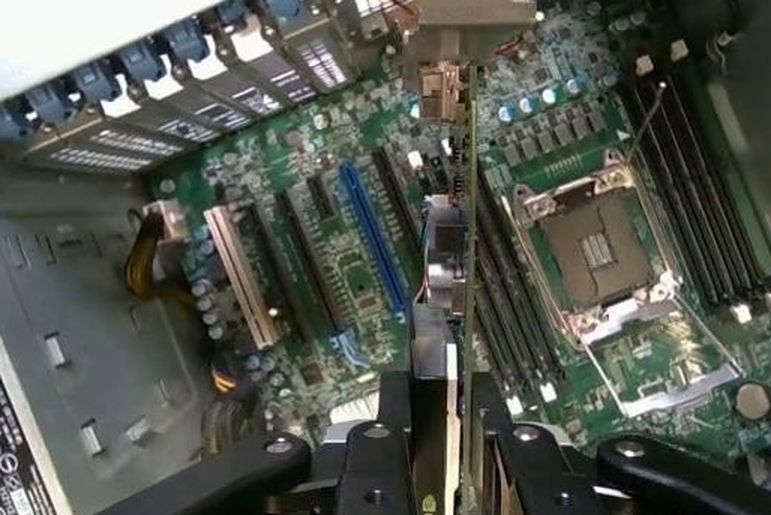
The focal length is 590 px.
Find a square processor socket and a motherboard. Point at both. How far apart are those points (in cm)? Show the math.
Square processor socket: at (600, 255), depth: about 33.7 cm
Motherboard: at (630, 311), depth: about 33.1 cm
Gap across the image: about 3.4 cm
Depth gap = 33.7 - 33.1 = 0.6 cm
Total distance = sqrt(gap across the image^2 + depth gap^2) = sqrt(3.4^2 + 0.6^2) = 3.5 cm
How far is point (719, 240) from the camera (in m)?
0.330
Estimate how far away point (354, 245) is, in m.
0.348
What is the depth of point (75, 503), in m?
0.214
